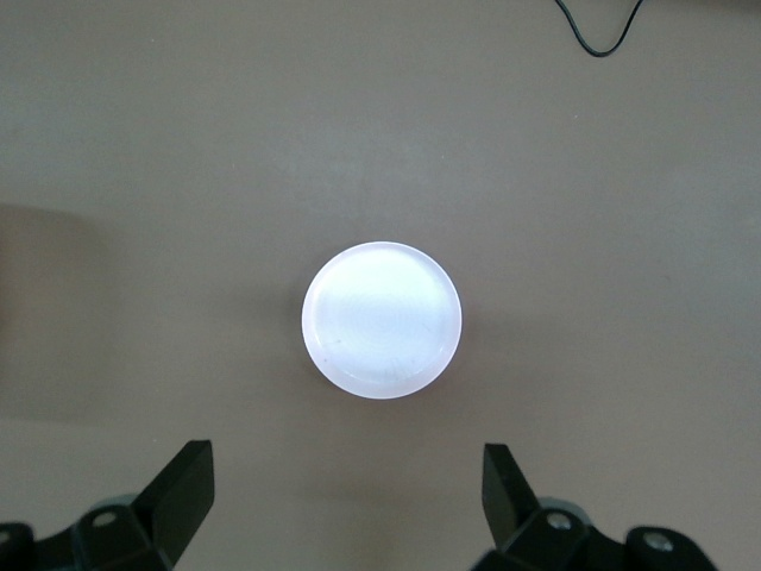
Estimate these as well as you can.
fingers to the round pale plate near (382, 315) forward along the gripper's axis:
39 cm.
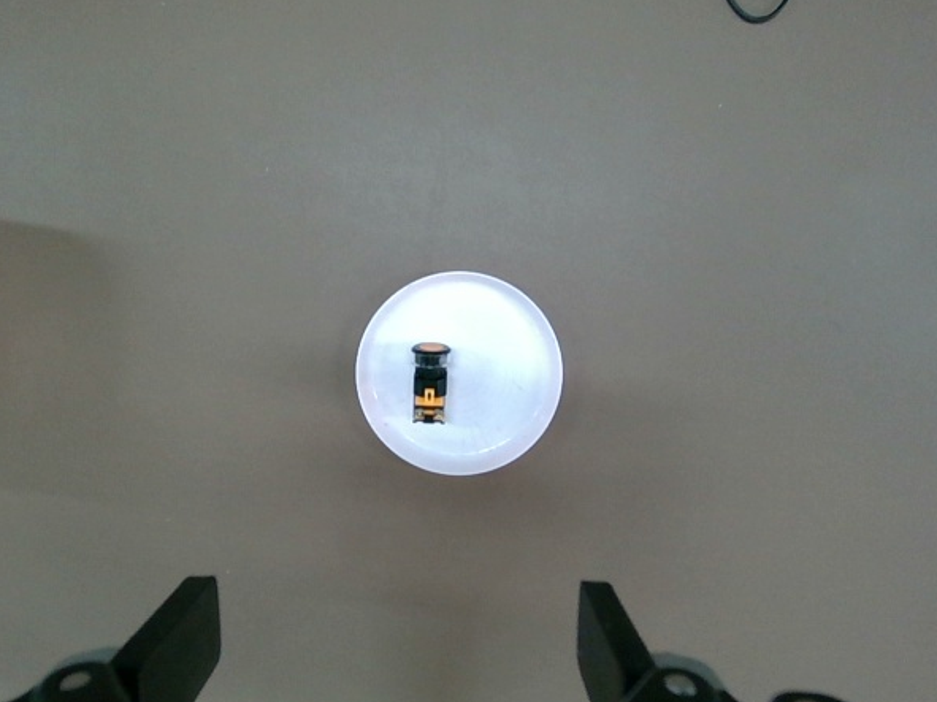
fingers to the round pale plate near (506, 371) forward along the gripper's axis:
41 cm.
